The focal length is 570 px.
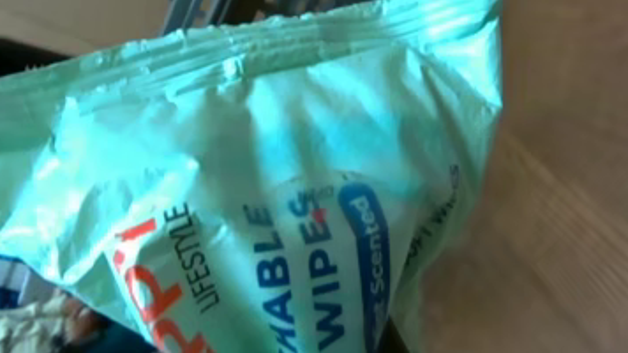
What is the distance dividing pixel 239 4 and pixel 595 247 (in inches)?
12.63

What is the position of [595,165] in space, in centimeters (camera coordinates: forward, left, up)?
(42.9, -20.9, 0.9)

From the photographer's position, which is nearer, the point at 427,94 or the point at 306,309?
the point at 306,309

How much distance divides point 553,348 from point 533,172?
138 millimetres

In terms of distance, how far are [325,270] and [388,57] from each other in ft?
0.147

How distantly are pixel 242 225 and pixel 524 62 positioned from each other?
0.507 m

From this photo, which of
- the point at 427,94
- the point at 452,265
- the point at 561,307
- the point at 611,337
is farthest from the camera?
the point at 452,265

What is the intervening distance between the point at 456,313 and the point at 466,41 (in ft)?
1.467

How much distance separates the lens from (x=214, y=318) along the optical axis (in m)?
0.066

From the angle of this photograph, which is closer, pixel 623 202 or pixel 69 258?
pixel 69 258

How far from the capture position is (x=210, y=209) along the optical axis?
0.223 ft

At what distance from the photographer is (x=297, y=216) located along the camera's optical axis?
7.0 cm

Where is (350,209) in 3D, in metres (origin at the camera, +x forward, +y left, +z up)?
(0.071, -0.004, -0.004)

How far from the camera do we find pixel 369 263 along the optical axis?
0.225ft

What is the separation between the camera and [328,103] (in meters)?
0.088

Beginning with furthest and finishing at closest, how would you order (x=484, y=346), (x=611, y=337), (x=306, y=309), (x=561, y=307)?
(x=484, y=346), (x=561, y=307), (x=611, y=337), (x=306, y=309)

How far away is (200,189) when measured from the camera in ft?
0.230

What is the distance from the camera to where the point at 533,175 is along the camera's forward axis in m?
0.477

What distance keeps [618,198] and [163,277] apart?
16.18 inches

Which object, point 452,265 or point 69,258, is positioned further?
point 452,265

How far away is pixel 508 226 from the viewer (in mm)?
486

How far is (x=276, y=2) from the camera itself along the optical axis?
0.468 meters

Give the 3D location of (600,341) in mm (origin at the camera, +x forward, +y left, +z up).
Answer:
(394, -191, -109)
